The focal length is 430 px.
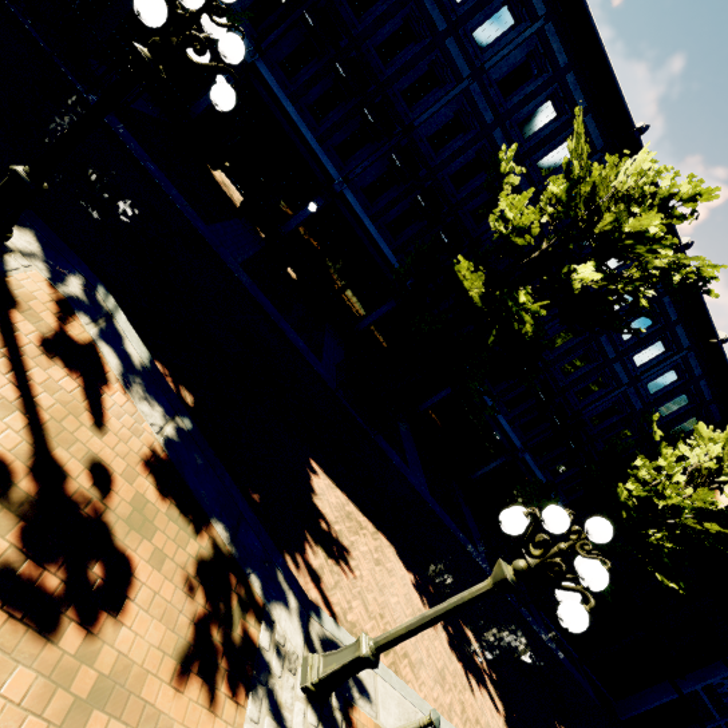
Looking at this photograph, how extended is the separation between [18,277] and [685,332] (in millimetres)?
23741

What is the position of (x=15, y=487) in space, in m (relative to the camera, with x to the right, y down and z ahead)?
(-2.79, 0.99, 3.36)

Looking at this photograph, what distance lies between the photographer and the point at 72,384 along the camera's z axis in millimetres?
4470

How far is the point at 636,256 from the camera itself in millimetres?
12279

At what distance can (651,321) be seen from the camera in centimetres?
1959

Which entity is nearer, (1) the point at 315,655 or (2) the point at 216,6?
(2) the point at 216,6

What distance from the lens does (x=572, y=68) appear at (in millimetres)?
15711

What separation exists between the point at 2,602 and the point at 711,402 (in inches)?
1049

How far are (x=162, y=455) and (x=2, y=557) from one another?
2012 mm

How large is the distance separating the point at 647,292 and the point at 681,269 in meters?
1.02

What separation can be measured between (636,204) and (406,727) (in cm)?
1292

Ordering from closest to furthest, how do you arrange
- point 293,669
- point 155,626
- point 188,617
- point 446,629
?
point 155,626 → point 188,617 → point 293,669 → point 446,629

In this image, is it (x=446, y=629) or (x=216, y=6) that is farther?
(x=446, y=629)

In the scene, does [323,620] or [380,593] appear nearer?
[323,620]

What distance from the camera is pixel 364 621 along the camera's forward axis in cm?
679

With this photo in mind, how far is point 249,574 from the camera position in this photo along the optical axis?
4981 mm

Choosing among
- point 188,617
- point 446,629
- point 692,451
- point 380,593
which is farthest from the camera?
point 692,451

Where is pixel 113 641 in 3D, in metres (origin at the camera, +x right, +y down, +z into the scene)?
(-1.98, 2.19, 3.28)

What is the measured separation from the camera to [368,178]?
55.2 feet

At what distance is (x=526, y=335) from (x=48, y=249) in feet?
36.6

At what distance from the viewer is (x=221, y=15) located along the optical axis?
4.12 m

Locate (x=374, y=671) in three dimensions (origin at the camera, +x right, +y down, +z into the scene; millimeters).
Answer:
(139, 4367, 5940)

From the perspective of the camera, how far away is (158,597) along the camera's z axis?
3833 millimetres
